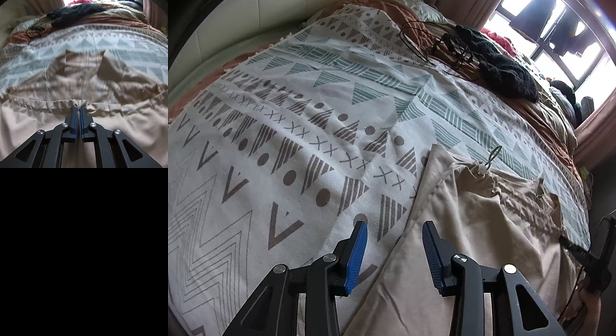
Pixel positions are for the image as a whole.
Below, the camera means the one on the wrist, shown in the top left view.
Input: What is the Euclidean distance between the beige garment located at [90, 80] and pixel [59, 80]?
A. 12 centimeters B. 4 centimeters C. 7 centimeters
Output: C
Input: Which of the beige garment located at [90, 80] or pixel [17, 76] is the shorter distance from the camera?
A. pixel [17, 76] B. the beige garment located at [90, 80]
Output: B
Input: What is the distance between pixel [17, 68] and pixel [98, 31], measured point to point?
A. 76 centimeters B. 46 centimeters
Output: B
Input: Depth comparison between pixel [98, 31] and pixel [128, 38]: which is farther?
A. pixel [98, 31] B. pixel [128, 38]
Output: A
Input: Between pixel [17, 76] and pixel [42, 136], what's the distance?
A. 70 centimeters B. 34 centimeters
Output: B
Input: Distance of pixel [128, 38] relative to pixel [136, 83]?
A. 27 centimeters B. 59 centimeters
Output: A
Input: Is pixel [42, 136] nearer to the camera than pixel [136, 83], or the other way round?
A. pixel [136, 83] B. pixel [42, 136]
Output: B
